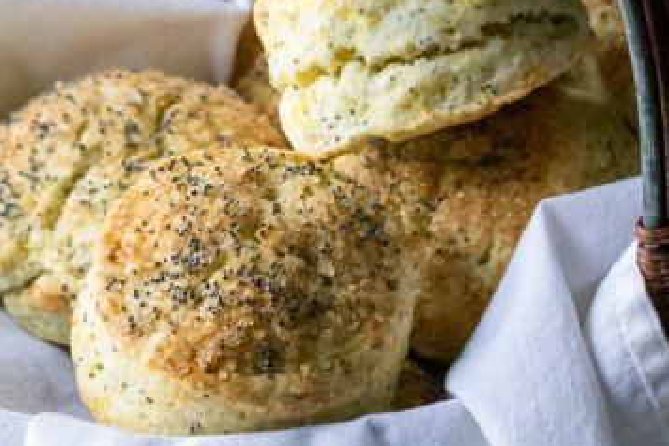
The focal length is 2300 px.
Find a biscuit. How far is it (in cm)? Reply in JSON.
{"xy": [242, 298], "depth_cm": 38.2}
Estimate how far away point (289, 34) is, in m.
0.42
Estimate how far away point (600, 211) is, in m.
0.40
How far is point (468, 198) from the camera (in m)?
0.43
